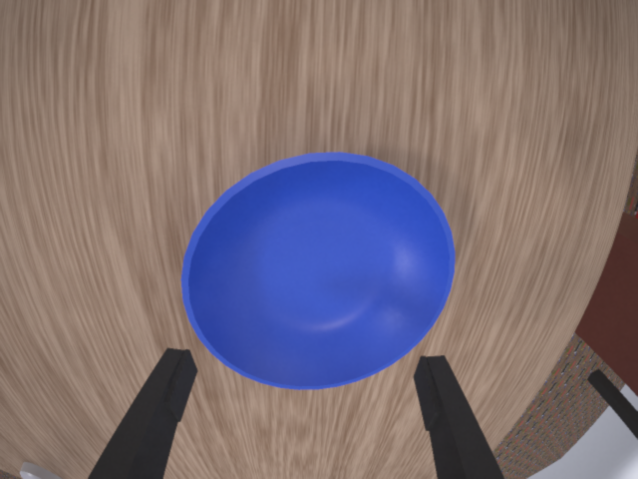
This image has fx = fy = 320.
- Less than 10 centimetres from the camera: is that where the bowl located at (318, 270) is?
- Nope
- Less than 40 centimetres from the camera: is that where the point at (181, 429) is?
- Yep
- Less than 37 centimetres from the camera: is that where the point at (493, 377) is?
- Yep
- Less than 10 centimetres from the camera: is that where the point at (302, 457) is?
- Nope
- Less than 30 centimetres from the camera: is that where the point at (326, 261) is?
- Yep
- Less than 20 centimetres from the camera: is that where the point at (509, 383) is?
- Nope
